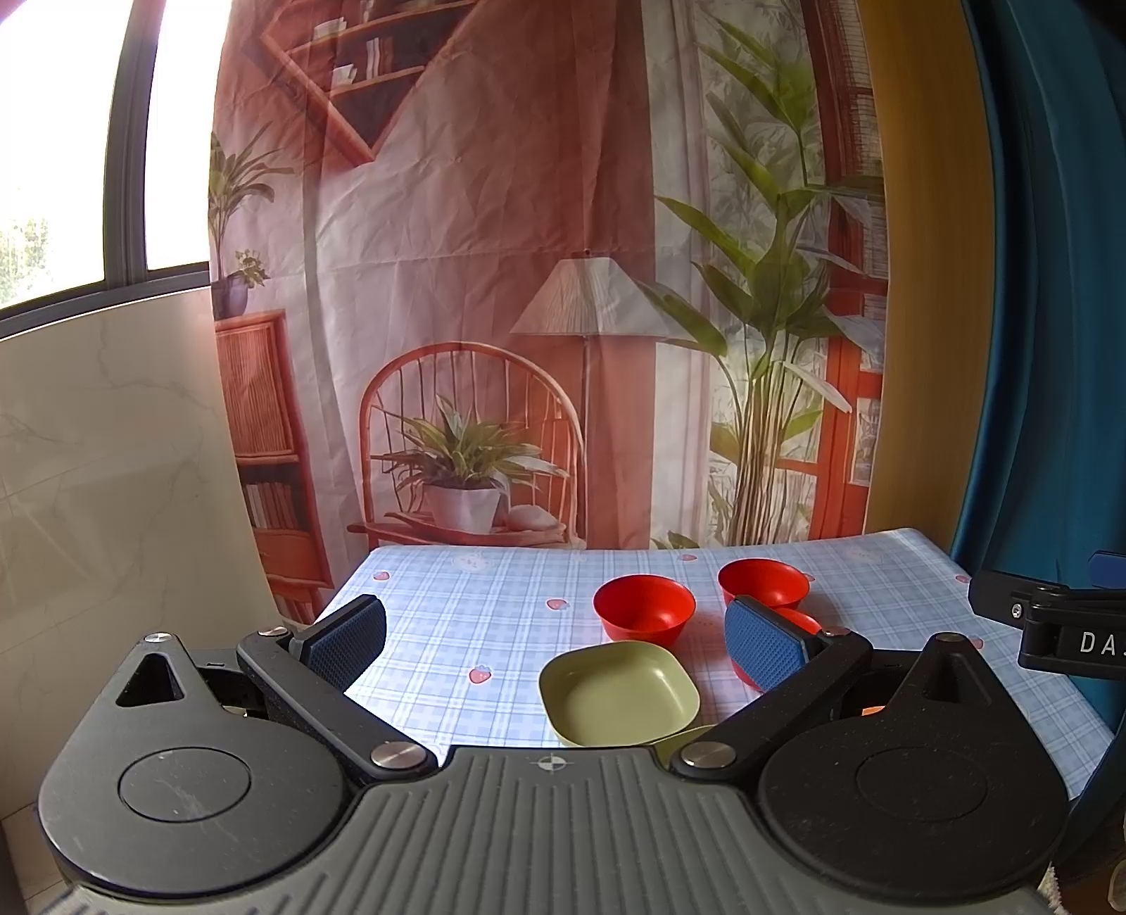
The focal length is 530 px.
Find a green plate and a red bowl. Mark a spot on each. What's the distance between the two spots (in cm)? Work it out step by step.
Green plate: at (616, 694), depth ≈ 50.7 cm
Red bowl: at (642, 608), depth ≈ 63.8 cm
Gap across the image ≈ 7.6 cm
Depth gap = 63.8 - 50.7 = 13.1 cm
Distance = sqrt(gap across the image^2 + depth gap^2) = sqrt(7.6^2 + 13.1^2) = 15.1 cm
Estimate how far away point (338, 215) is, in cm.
78.8
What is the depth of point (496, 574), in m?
0.76
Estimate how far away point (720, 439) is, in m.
0.83
